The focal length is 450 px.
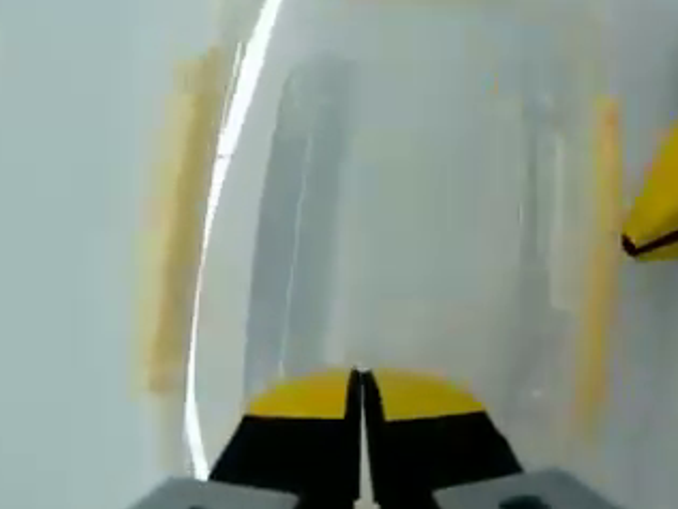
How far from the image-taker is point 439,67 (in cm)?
20.7

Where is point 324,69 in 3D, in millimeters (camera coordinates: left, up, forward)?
(8, 92, 214)

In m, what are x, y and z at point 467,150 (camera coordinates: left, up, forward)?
(-0.061, 0.048, 0.205)

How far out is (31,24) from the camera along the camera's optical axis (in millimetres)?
239

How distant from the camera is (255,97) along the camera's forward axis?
0.217 metres

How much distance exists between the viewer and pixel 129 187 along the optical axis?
224 millimetres

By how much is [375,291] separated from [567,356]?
0.331 feet

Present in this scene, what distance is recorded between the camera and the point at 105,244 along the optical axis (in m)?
0.225

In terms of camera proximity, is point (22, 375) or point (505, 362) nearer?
point (505, 362)

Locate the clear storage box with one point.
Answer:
(390, 204)

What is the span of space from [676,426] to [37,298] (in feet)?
1.232

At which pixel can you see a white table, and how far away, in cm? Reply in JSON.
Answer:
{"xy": [45, 78], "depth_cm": 23.4}

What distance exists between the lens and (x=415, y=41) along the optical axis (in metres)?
0.209

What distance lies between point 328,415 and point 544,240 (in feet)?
0.508

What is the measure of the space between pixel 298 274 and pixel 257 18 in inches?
5.47

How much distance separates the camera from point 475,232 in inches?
8.04

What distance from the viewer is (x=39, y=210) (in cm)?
23.1

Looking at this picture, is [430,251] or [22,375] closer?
[430,251]
